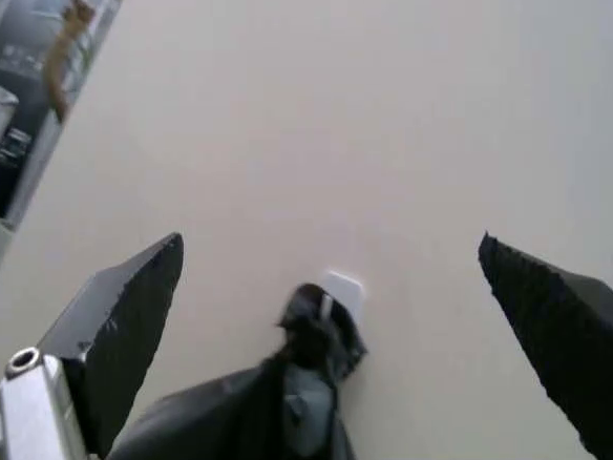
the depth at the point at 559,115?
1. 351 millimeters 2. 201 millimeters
1
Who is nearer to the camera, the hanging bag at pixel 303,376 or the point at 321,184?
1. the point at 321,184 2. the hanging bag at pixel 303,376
2
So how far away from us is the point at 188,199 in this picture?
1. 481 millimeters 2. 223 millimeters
1
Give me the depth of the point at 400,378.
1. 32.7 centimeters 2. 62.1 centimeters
1
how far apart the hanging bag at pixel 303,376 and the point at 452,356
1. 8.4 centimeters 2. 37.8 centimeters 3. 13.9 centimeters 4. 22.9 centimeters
3
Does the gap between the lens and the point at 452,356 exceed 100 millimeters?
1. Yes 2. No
1
